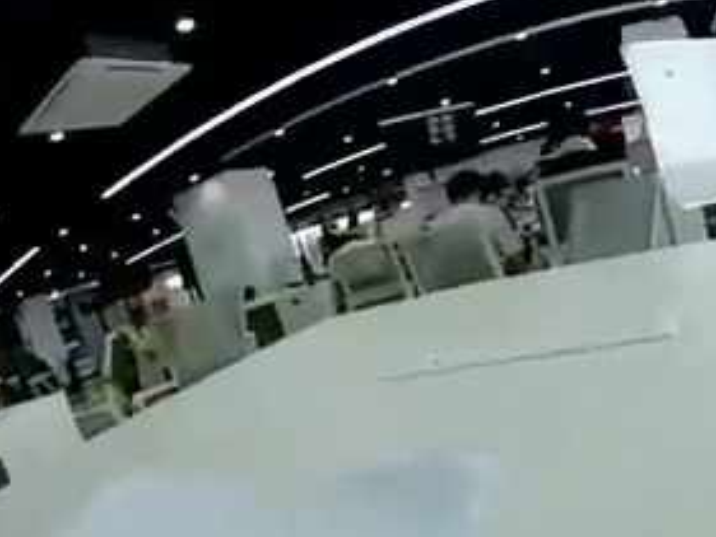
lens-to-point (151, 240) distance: 17.7 feet
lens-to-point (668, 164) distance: 5.2 feet
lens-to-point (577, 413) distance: 1.0 feet
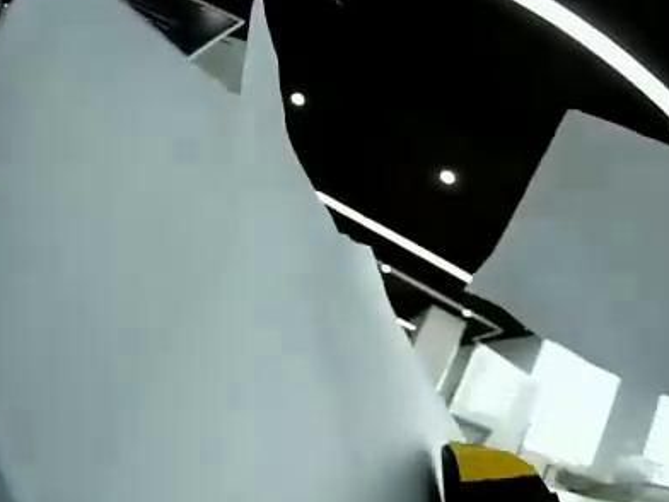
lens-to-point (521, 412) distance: 6.9 feet
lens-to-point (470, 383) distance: 6.1 feet
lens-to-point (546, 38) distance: 5.2 feet
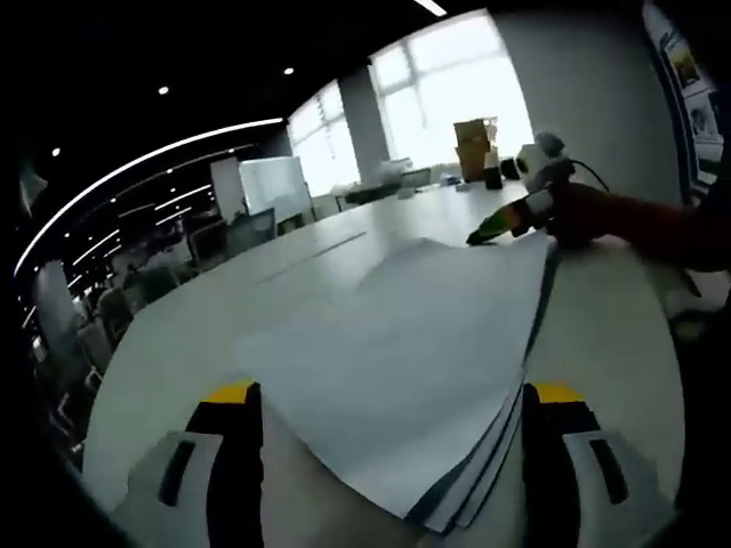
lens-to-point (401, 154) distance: 8.9 feet
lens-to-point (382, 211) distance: 3.0 feet
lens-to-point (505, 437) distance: 0.3 feet
